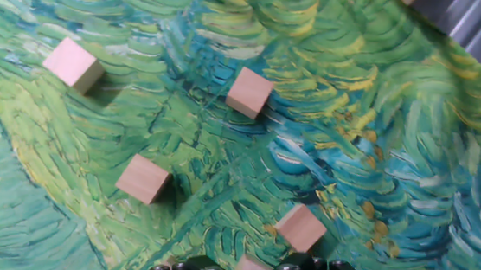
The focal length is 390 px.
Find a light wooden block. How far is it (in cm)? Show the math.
Location: (144, 179)
Endpoints: (125, 169), (160, 190)
Size in pixels = sqrt((160 - 125)^2 + (190 - 169)^2) = 41 px
Actual size: about 3.1 cm
Distance from the camera = focal length * actual size / size in pixels = 390 * 3.1 / 41 = 29.5 cm
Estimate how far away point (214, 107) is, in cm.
34.8
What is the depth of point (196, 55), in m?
0.35
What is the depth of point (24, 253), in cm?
31.5
